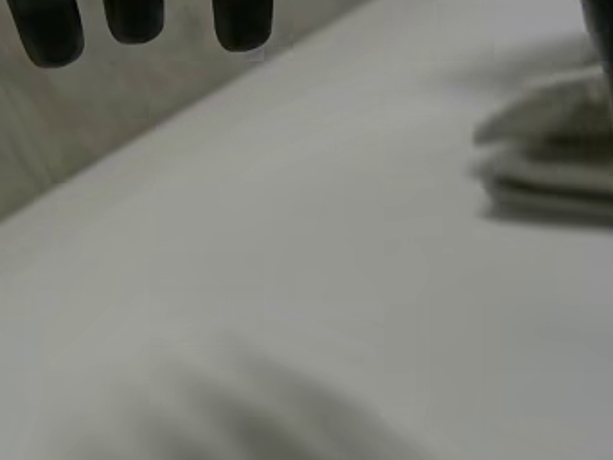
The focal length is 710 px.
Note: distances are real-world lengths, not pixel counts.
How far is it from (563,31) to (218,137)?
0.890 ft

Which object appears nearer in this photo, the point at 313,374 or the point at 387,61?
the point at 313,374

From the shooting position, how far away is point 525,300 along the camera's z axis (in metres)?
0.253

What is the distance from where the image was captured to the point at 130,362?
31.5 centimetres

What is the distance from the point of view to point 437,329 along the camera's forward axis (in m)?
0.256

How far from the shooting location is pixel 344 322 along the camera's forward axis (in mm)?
280

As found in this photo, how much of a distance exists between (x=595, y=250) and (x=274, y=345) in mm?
127

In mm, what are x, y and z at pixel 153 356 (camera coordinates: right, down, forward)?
(-69, 57, 312)

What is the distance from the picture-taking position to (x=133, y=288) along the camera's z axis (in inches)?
15.23

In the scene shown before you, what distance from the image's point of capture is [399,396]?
23.2 cm

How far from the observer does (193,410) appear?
0.872 ft

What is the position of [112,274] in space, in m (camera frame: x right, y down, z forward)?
(-0.117, 0.027, 0.417)

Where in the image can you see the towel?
(561, 155)

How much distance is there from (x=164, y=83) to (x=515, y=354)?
1.886 feet

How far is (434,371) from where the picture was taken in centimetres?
23.7

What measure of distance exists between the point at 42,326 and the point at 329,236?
6.81 inches

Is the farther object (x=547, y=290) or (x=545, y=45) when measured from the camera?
(x=545, y=45)

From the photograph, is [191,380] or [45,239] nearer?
[191,380]
